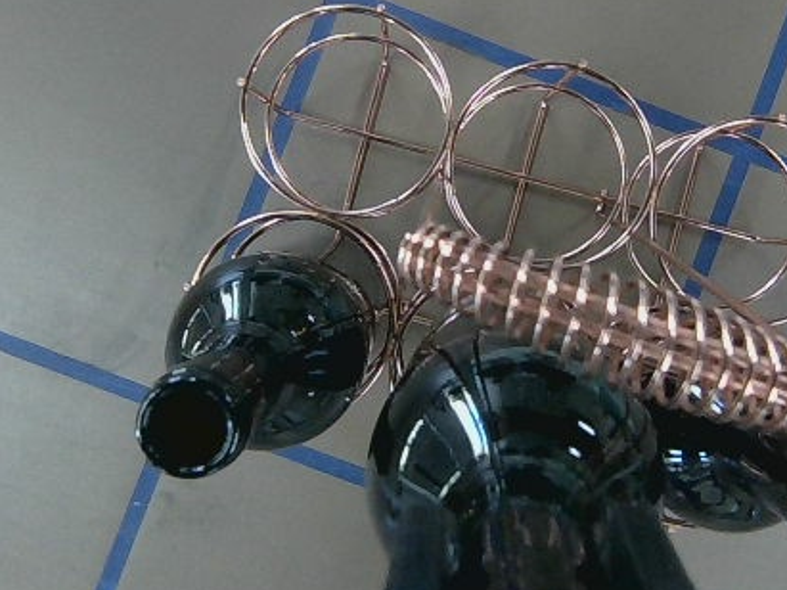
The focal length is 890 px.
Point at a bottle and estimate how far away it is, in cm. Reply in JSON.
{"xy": [270, 334], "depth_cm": 28.5}
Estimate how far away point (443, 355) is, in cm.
21.9
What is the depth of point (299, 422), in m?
0.308
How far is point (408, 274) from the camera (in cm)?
16.8
